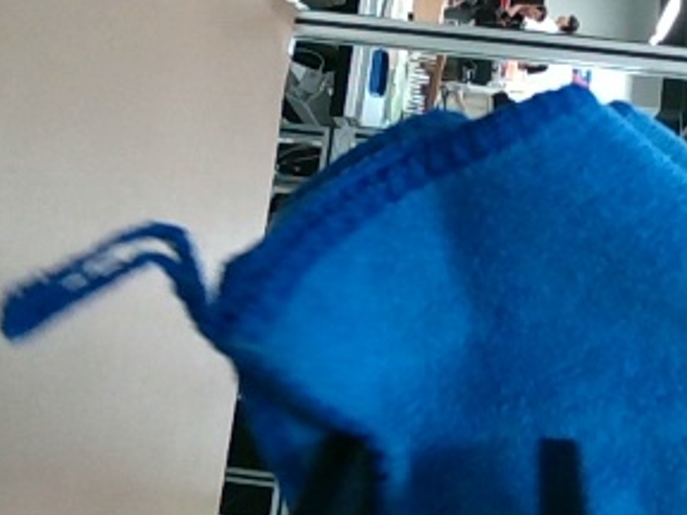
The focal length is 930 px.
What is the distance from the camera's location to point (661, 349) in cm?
16.2

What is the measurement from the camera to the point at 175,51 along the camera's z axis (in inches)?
39.39

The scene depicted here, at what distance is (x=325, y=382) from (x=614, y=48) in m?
1.248

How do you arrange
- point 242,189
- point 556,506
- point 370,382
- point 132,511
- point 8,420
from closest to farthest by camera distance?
point 556,506
point 370,382
point 8,420
point 132,511
point 242,189

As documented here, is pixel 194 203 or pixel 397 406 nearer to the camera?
pixel 397 406

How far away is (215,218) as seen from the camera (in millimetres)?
1212

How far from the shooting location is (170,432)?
114.8 cm

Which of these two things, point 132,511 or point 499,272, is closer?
point 499,272

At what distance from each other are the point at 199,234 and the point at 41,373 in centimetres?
36.8

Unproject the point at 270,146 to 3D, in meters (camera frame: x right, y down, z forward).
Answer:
(-0.105, -0.168, 1.420)

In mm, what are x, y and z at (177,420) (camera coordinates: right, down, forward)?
(-191, 192, 1172)

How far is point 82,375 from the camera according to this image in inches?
35.17

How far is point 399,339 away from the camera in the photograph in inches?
6.28

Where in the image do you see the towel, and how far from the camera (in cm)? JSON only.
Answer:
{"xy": [645, 334], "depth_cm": 16.2}

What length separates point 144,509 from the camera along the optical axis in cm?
109.0

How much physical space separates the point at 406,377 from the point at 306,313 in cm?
2.1

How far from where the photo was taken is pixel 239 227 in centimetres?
132.6
